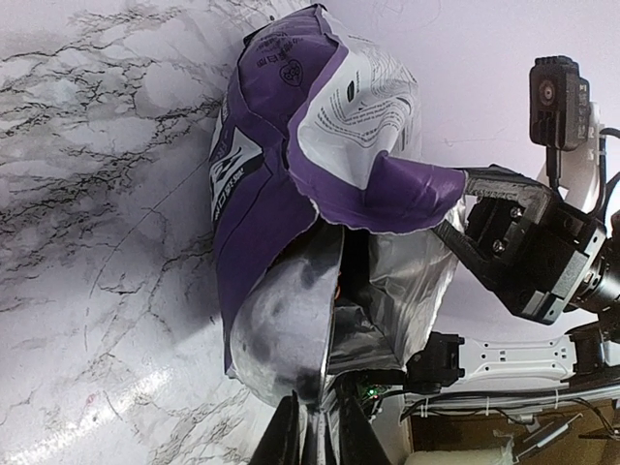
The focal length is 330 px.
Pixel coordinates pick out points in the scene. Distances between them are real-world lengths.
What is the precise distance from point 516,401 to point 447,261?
63.0 centimetres

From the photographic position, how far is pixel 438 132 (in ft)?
1.870

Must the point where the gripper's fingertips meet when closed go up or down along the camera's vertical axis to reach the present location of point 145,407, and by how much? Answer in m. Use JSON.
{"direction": "down", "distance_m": 0.053}

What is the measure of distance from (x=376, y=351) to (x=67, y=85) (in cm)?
27.4

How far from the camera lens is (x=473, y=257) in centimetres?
16.4

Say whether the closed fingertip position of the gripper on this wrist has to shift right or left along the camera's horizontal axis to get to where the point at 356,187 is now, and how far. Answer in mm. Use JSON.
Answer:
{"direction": "right", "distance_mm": 19}

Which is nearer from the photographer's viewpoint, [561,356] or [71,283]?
[71,283]

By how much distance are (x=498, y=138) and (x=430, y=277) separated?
1.561ft

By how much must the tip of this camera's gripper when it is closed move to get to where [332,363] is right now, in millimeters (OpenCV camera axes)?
(10, 33, 121)

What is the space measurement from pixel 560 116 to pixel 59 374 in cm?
30.3

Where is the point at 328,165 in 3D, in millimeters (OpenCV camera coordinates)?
(6, -37, 162)

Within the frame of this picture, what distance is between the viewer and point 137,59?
0.194m

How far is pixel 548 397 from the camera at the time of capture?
0.535 metres

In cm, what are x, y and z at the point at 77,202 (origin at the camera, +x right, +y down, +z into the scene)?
(-13.7, -2.1, 15.3)

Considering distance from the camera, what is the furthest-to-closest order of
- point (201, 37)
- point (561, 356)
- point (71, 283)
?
point (561, 356) → point (201, 37) → point (71, 283)

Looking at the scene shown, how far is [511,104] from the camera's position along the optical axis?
19.71 inches

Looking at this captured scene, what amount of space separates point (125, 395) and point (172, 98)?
0.710 feet

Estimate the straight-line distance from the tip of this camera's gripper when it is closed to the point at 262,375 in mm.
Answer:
22

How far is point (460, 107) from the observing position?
1.779 feet

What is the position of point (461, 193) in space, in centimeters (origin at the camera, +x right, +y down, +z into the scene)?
(7.2, -2.3, 15.1)

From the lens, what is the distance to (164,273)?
20.4 centimetres

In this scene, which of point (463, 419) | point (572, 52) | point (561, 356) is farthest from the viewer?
point (463, 419)

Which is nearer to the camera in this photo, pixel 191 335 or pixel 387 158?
pixel 387 158

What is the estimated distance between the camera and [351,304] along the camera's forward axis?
257 millimetres

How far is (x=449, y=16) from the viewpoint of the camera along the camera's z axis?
50.4 centimetres

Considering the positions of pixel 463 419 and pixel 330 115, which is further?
pixel 463 419

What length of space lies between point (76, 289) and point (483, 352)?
46.1 centimetres
